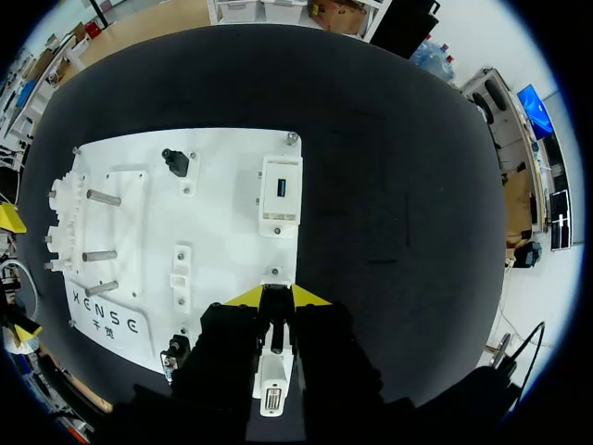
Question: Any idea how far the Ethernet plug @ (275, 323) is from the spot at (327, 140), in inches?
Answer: 6.0 inches

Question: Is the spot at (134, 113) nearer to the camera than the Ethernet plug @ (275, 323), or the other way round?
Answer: the Ethernet plug @ (275, 323)

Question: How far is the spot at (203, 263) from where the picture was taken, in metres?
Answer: 0.140 metres

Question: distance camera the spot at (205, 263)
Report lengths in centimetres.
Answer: 14.0 centimetres

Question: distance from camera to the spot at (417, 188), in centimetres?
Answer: 17.3 centimetres

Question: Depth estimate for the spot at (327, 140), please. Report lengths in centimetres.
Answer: 16.8 centimetres

